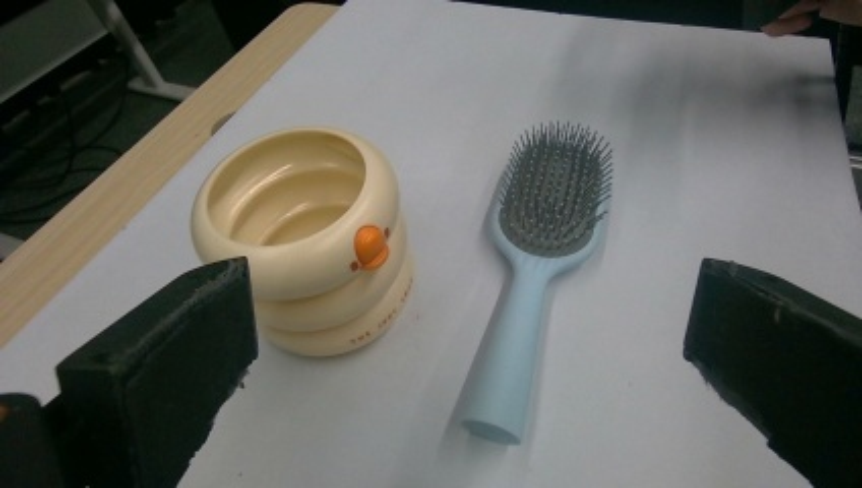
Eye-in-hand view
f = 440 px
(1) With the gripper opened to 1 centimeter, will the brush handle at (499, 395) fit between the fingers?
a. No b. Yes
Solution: a. No
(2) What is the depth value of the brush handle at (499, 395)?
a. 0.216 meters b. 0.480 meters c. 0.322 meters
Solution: a. 0.216 meters
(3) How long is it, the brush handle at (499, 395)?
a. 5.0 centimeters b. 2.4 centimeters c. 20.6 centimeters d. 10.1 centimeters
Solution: d. 10.1 centimeters
